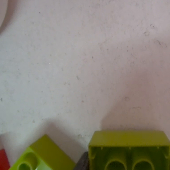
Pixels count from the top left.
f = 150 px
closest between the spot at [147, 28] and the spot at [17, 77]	spot at [147, 28]
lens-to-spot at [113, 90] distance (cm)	10.8
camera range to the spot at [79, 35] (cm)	11.2
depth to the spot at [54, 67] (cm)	11.9
